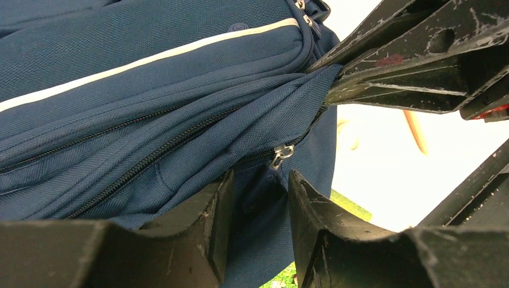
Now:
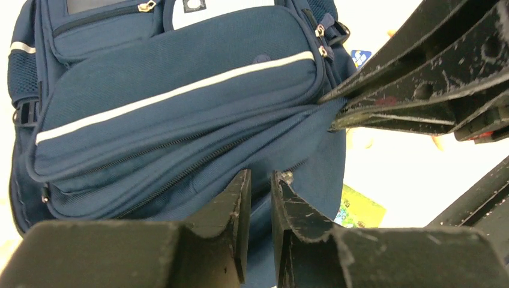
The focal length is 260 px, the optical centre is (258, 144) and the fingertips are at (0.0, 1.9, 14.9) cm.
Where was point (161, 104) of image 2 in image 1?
[116, 79]
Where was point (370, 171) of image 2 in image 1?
[356, 175]
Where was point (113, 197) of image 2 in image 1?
[50, 197]
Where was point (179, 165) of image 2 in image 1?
[139, 151]
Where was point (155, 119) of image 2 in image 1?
[107, 97]
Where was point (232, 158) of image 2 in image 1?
[210, 140]
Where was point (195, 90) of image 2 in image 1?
[159, 61]
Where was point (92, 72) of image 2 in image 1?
[25, 45]
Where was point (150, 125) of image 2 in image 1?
[102, 104]
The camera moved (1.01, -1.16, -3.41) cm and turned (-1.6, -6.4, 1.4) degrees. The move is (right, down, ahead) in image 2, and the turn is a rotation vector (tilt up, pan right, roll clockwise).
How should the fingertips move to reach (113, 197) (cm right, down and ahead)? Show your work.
Match in image 1: (50, 197)
Lens distortion: small
Corrected for the turn = (50, 197) rotated by (1.6, 6.4, -1.4) degrees = (96, 190)
Shift in x = 96 − 113 = -17 px
Pixels from centre = 96 − 258 = -162 px
Depth = (focal length × move right − pixels from centre × move ahead) / shift = (260 × 1.01 − (-162) × (-3.41)) / (-17) = (262.6 − 552.42) / (-17) = -289.82 / (-17) = 17.0 cm
Right of the camera = (x − centre x) × depth / focal length = (113 − 258) × 17.0 / 260 = -9.5 cm
Down from the camera = (y − centre y) × depth / focal length = (197 − 144) × 17.0 / 260 = 3.5 cm
From the fingertips = (right, down, depth) − fingertips = (-9.5, 3.5, 17.0) − (0.0, 1.9, 14.9) = (-9.5, 1.6, 2.1) cm
If I closed now, would that point be between the fingertips? no
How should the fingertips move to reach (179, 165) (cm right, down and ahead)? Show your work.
Match in image 1: (139, 151)
Lens distortion: small
Corrected for the turn = (139, 151) rotated by (1.6, 6.4, -1.4) degrees = (173, 146)
Shift in y = 146 − 165 = -19 px
Pixels from centre = 146 − 144 = 2 px
Depth = (focal length × move down − pixels from centre × move ahead) / shift = (260 × (-1.16) − 2 × (-3.41)) / (-19) = (-301.6 − (-6.82)) / (-19) = -294.78 / (-19) = 15.5 cm
Right of the camera = (x − centre x) × depth / focal length = (179 − 258) × 15.5 / 260 = -4.7 cm
Down from the camera = (y − centre y) × depth / focal length = (165 − 144) × 15.5 / 260 = 1.3 cm
From the fingertips = (right, down, depth) − fingertips = (-4.7, 1.3, 15.5) − (0.0, 1.9, 14.9) = (-4.7, -0.6, 0.6) cm
If I closed now, would that point be between the fingertips? maybe
